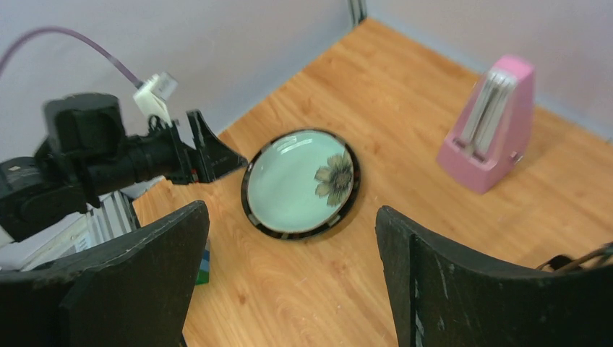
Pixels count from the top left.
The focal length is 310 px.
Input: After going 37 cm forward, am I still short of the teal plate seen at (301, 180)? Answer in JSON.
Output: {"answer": false}
